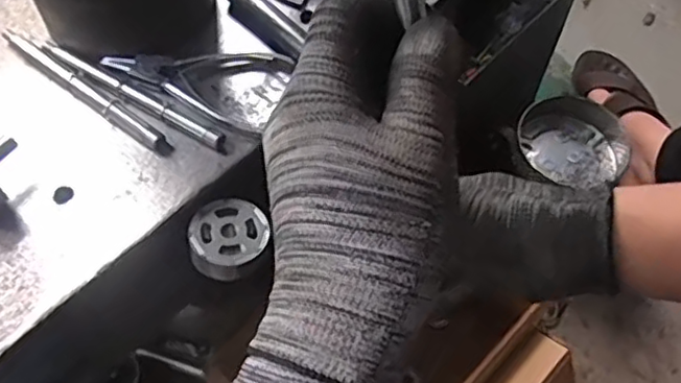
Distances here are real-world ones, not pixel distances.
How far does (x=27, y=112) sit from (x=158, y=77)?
0.10 meters

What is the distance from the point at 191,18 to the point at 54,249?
0.663ft

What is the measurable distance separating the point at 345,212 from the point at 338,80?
0.05m

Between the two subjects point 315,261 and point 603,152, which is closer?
point 315,261

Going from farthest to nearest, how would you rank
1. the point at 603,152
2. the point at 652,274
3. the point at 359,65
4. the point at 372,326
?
1. the point at 603,152
2. the point at 652,274
3. the point at 359,65
4. the point at 372,326

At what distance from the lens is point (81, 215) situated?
45.1 cm

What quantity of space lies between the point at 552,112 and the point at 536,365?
308 millimetres

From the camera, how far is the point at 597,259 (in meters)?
0.41

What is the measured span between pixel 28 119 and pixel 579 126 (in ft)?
1.98

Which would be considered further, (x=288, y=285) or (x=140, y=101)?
(x=140, y=101)

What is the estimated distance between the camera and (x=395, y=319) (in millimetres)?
232

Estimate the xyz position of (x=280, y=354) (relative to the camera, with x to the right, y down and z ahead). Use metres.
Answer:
(-0.020, 0.054, 0.232)

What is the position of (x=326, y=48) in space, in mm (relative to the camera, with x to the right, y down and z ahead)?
(-5, -54, 255)

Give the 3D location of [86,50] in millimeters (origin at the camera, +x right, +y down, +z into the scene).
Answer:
(-188, -105, 504)

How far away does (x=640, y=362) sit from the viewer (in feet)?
2.81

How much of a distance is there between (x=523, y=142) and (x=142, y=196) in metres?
0.50

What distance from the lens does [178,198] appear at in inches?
18.06

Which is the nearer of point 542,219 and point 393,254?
point 393,254

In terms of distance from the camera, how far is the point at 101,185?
0.46 metres

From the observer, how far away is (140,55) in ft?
1.63

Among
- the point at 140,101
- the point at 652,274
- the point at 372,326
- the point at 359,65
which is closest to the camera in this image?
the point at 372,326

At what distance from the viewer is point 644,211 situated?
1.315ft

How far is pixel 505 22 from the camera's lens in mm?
804
